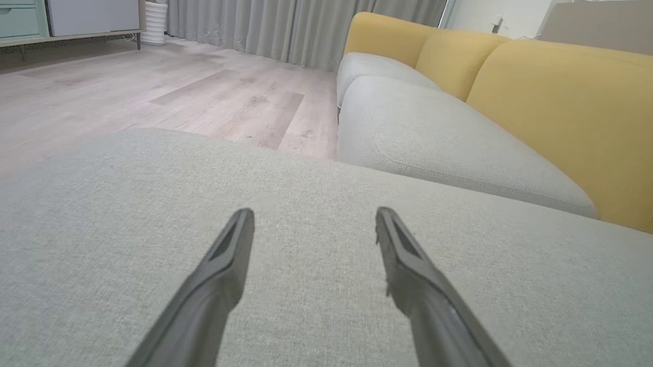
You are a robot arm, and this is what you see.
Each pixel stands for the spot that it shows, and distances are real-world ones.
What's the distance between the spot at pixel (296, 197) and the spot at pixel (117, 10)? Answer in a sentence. In the real scene, the spot at pixel (296, 197) and the spot at pixel (117, 10) are separated by 2.69 m, point to point.
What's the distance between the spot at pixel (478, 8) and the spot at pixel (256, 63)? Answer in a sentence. In the real scene, the spot at pixel (478, 8) and the spot at pixel (256, 63) are separated by 2.02 m, point to point.
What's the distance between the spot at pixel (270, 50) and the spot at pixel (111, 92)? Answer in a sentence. In the real scene, the spot at pixel (270, 50) and the spot at pixel (111, 92) are separated by 2.33 m, point to point.
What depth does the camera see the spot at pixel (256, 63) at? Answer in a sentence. Seen from the camera, the spot at pixel (256, 63) lies at a depth of 3.08 m.
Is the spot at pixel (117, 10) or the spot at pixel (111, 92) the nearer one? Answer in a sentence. Comparing the spot at pixel (117, 10) with the spot at pixel (111, 92), the nearer to the camera is the spot at pixel (111, 92).
